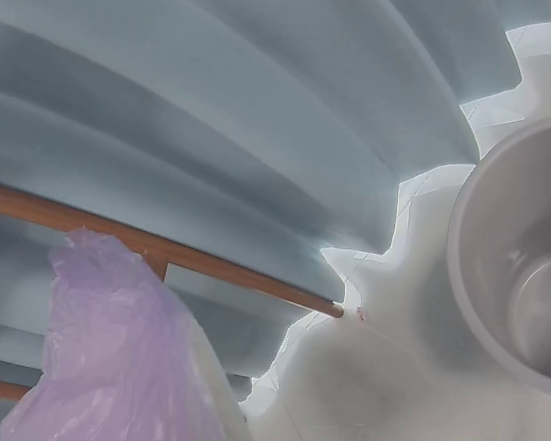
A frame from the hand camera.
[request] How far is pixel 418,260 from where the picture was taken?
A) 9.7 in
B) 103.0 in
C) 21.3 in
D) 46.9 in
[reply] C) 21.3 in
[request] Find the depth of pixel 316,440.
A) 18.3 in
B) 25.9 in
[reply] A) 18.3 in
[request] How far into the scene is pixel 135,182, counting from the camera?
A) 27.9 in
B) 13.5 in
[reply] B) 13.5 in
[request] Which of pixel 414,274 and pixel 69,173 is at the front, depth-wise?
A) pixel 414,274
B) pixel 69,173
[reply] B) pixel 69,173
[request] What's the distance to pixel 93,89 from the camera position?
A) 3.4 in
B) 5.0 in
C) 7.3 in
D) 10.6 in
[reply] D) 10.6 in
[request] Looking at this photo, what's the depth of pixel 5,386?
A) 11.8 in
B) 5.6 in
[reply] A) 11.8 in
